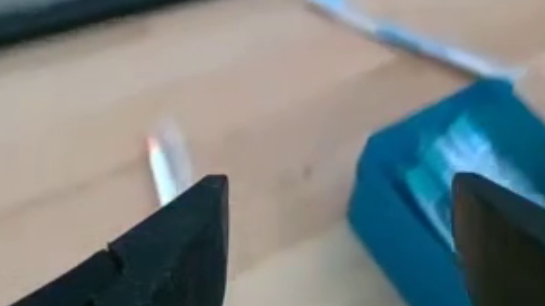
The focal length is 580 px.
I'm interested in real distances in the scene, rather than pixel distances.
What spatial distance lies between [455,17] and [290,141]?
219 millimetres

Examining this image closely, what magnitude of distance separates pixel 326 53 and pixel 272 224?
155 millimetres

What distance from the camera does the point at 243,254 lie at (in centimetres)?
34.2

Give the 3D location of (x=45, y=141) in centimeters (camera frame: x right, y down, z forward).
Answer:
(-13.7, -0.8, 35.6)

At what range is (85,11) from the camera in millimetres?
404

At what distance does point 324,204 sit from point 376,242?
1.73 inches

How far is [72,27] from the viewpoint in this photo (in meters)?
0.405

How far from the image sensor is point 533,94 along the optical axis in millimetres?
468

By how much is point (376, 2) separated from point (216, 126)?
0.199 metres

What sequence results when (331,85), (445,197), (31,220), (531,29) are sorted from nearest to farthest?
(31,220) → (445,197) → (331,85) → (531,29)

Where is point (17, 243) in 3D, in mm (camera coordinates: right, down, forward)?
(-136, 48, 319)

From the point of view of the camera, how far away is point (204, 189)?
0.324ft

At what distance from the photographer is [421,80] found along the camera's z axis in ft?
1.475

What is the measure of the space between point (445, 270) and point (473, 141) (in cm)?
10.2

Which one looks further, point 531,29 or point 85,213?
point 531,29

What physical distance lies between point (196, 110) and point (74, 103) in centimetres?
7.8

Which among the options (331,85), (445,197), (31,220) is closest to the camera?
(31,220)

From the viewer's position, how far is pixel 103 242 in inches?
12.96

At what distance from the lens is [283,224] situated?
1.175 ft

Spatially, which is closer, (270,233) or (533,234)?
(533,234)

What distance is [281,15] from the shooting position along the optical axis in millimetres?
459

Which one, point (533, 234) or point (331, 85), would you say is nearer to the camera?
point (533, 234)

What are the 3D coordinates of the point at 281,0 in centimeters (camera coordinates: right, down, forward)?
(0.8, -12.5, 46.9)
